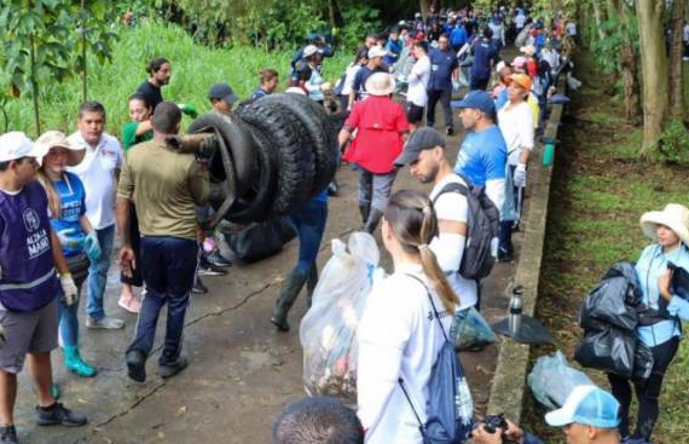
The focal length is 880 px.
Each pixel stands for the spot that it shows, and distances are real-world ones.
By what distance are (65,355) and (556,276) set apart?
16.7 ft

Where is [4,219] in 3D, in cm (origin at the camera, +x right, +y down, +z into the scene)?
(-174, -1, 438)

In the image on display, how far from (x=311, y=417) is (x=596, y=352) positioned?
3.42m

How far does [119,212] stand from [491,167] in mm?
2833

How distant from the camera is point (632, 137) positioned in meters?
16.2

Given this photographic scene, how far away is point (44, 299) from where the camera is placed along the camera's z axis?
4646mm

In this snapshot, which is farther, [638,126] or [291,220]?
[638,126]

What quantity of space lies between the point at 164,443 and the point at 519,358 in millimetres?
2463

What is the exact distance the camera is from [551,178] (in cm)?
1270

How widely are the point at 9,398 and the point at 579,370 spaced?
12.6 ft

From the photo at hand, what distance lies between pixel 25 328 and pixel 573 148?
1257 cm

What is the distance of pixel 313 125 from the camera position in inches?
248

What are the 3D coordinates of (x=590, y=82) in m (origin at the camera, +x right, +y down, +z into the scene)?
(6.91, -3.91, 25.25)

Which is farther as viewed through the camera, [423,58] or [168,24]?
[168,24]

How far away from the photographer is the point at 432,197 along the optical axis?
4.98m

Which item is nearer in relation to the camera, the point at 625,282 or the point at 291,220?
the point at 625,282

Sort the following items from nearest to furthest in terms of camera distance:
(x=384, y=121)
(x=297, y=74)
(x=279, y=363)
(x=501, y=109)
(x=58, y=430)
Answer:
1. (x=58, y=430)
2. (x=279, y=363)
3. (x=384, y=121)
4. (x=501, y=109)
5. (x=297, y=74)

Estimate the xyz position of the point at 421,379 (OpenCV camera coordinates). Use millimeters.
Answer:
(289, 596, 3336)

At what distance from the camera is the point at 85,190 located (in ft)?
19.0

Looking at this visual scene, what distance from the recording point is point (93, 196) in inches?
238

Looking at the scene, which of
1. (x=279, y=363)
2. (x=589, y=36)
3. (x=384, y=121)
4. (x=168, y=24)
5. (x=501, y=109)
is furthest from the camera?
(x=589, y=36)

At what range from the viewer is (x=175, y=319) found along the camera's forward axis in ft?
18.4

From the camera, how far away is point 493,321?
7118mm
